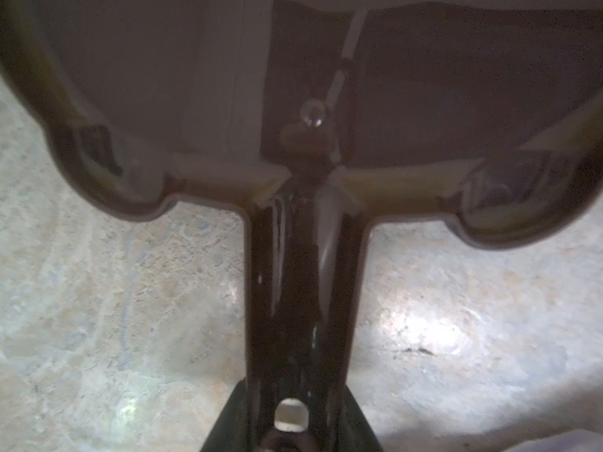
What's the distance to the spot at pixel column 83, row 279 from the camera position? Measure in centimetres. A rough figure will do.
In camera coordinates, the spot at pixel column 83, row 279 has a depth of 10 centimeters.
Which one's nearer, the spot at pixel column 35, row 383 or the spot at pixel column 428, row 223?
Of the spot at pixel column 35, row 383 and the spot at pixel column 428, row 223, nearest the camera position is the spot at pixel column 428, row 223.
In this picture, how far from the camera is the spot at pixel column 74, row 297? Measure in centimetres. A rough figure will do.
In this image, the depth of the spot at pixel column 74, row 297 is roughly 10 centimeters.
